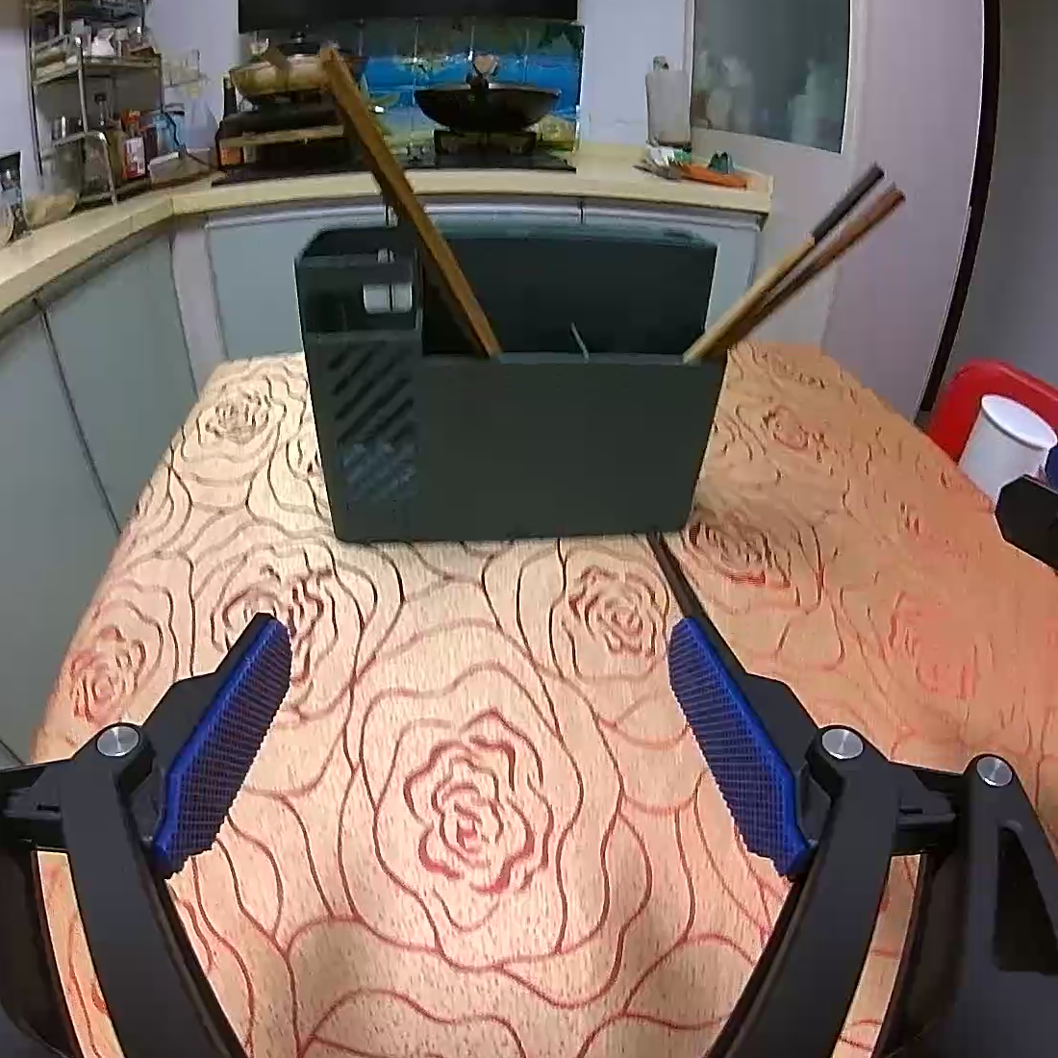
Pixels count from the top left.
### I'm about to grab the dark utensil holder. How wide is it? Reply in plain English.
Around 8.0 inches, I'd say.

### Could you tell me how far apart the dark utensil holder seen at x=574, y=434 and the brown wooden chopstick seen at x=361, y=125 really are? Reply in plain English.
Estimated: 7.1 inches.

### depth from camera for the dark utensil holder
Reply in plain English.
Its depth is about 11.7 inches.

